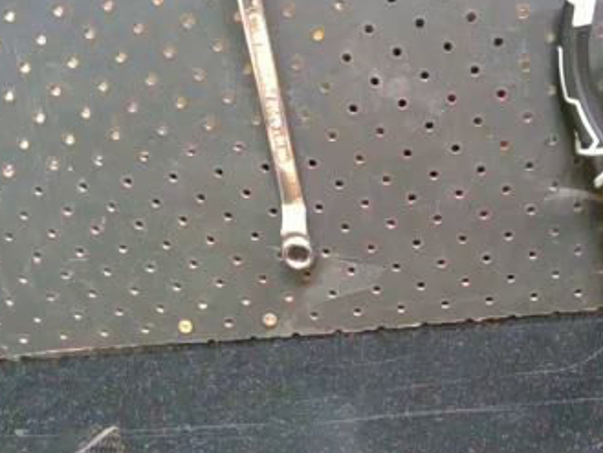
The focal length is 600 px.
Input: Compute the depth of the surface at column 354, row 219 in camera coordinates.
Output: Looks like 335 mm.
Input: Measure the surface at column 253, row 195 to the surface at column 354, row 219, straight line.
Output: Somewhere around 58 mm.
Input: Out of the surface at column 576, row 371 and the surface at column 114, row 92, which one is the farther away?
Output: The surface at column 114, row 92 is more distant.
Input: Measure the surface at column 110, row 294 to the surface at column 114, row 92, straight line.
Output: Roughly 120 mm.
